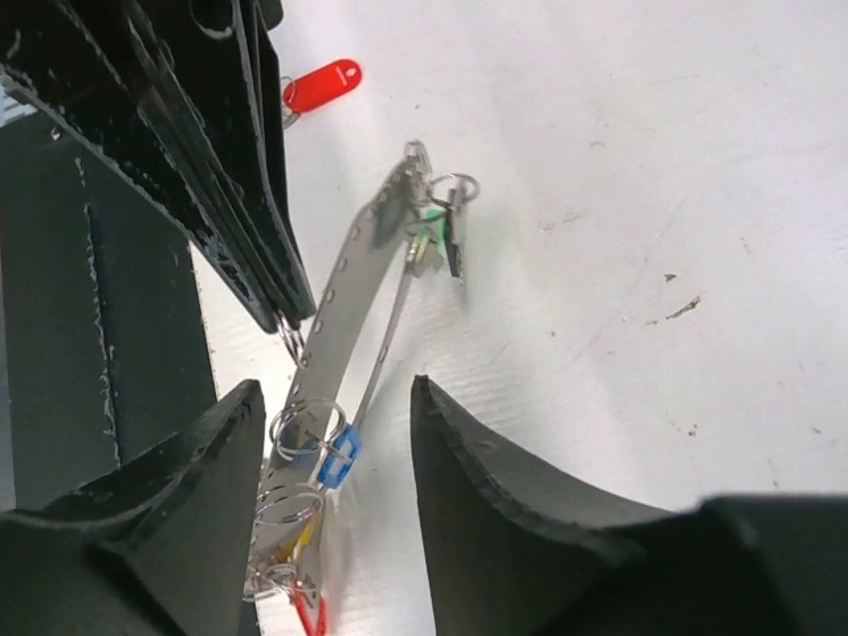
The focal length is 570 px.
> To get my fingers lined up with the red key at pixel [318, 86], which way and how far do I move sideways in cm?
1.2cm to the left.
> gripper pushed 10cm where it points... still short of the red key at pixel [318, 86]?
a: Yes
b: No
a
